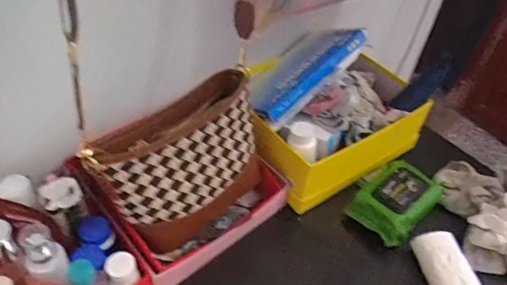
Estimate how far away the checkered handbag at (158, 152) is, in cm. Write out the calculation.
Edges: (84, 166), (247, 78)
Real size ≈ 25.3 cm
Size in pixels = sqrt((247 - 84)^2 + (166 - 78)^2) = 185 px
Focal length ≈ 420 px
Distance from the camera = focal length * real size / size in pixels = 420 * 25.3 / 185 = 57.4 cm
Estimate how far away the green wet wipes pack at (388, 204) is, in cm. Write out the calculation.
Edges: (419, 170), (370, 230)
Real size ≈ 13.1 cm
Size in pixels = sqrt((419 - 370)^2 + (230 - 170)^2) = 77 px
Distance from the camera = focal length * real size / size in pixels = 420 * 13.1 / 77 = 71.5 cm
